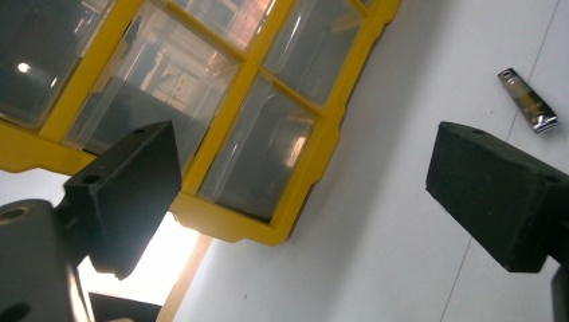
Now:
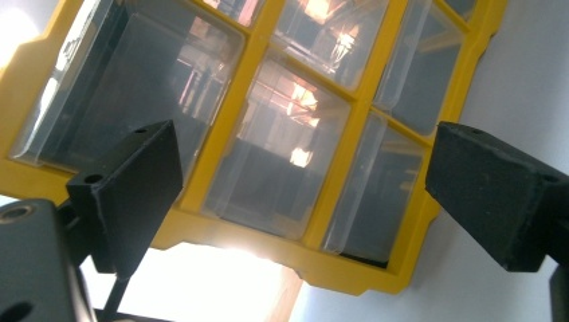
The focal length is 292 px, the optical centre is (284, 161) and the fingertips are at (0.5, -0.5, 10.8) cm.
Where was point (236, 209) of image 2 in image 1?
[99, 144]
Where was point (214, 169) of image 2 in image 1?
[80, 101]
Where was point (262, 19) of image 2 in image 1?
out of view
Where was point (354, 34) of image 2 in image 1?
out of view
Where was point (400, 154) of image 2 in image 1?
[287, 118]
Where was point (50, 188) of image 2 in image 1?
out of view
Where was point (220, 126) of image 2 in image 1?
[92, 60]
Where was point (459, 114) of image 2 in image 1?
[351, 90]
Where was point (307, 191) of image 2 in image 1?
[190, 140]
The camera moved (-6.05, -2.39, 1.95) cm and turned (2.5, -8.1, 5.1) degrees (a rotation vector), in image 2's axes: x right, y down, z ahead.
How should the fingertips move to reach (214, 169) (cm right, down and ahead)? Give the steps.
In image 1: (80, 101)
Lens distortion: small
Corrected for the turn = (80, 101) rotated by (-2.5, 8.1, -5.1) degrees = (134, 133)
Disparity in x = 134 - 214 = -80 px
Pixels from centre = 134 - 284 = -150 px
Depth = (focal length * move right - pixels from centre * move ahead) / disparity = (292 * (-6.05) - (-150) * 1.95) / (-80) = (-1766.6 - (-292.5)) / (-80) = -1474.1 / (-80) = 18.4 cm
Right of the camera = (x - centre x) * depth / focal length = (214 - 284) * 18.4 / 292 = -4.4 cm
Down from the camera = (y - centre y) * depth / focal length = (169 - 161) * 18.4 / 292 = 0.5 cm
Offset = (right, down, depth) - fingertips = (-4.4, 0.5, 18.4) - (0.5, -0.5, 10.8) = (-4.9, 1.0, 7.6) cm
Would the fingertips close on that exact spot? no
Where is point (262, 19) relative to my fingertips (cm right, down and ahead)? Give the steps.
In image 1: out of view, so can't triangulate
Estimated depth: about 18.9 cm
Right of the camera = (x - centre x) * depth / focal length = (262 - 284) * 18.9 / 292 = -1.4 cm
Down from the camera = (y - centre y) * depth / focal length = (19 - 161) * 18.9 / 292 = -9.2 cm
Offset = (right, down, depth) - fingertips = (-1.4, -9.2, 18.9) - (0.5, -0.5, 10.8) = (-1.9, -8.7, 8.1) cm
Would the fingertips close on that exact spot? no
